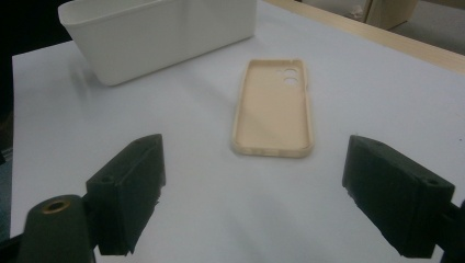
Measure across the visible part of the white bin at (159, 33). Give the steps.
Physical size ≈ 22.8 cm
Opposite edges: (75, 42), (236, 42)
Apparent size = 236 - 75 = 161 px
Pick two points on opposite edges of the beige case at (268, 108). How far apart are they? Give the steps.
Physical size ≈ 8.3 cm
Opposite edges: (236, 108), (308, 108)
Apparent size = 308 - 236 = 72 px
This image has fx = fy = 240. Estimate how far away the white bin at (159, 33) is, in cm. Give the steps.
Depth = focal length × physical size / apparent size = 240 × 22.8 / 161 = 34.0 cm
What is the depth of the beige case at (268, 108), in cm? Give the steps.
Depth = focal length × physical size / apparent size = 240 × 8.3 / 72 = 27.7 cm
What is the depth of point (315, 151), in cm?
23.5
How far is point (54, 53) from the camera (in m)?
0.428
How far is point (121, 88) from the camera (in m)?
0.335
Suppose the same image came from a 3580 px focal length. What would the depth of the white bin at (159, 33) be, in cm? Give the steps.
Depth = focal length × physical size / apparent size = 3580 × 22.8 / 161 = 507.0 cm
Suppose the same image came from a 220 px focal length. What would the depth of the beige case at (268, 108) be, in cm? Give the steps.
Depth = focal length × physical size / apparent size = 220 × 8.3 / 72 = 25.4 cm
